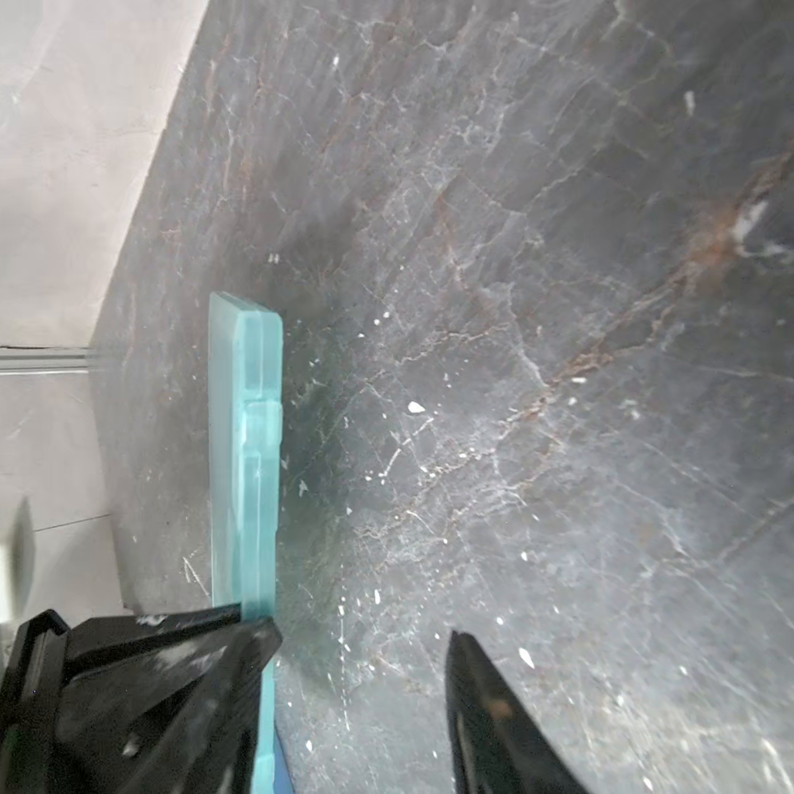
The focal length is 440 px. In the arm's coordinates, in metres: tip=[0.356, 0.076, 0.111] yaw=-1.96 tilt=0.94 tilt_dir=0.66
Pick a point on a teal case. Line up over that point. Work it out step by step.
Teal case: at (256, 500)
Spot straight below the gripper: (575, 539)
Offset right in the picture ≈ -0.096 m
Offset up in the picture ≈ 0.006 m
Picture right, in the arm's axes = (cos(yaw), sin(yaw)) = (cos(-1.96), sin(-1.96)) = (-0.379, -0.925)
Picture up, in the arm's axes = (-sin(yaw), cos(yaw)) = (0.925, -0.379)
Move = offset right * picture right + offset up * picture up = -0.096 * (-0.379, -0.925) + 0.006 * (0.925, -0.379) = (0.042, 0.087) m
Target = tip + move = (0.356, 0.076) + (0.042, 0.087) = (0.398, 0.163) m
Distance to move = sqrt(0.042^2 + 0.087^2) = 0.097 m
Lined up to begin with (within 0.02 m)? 0.097 >= 0.02, so no
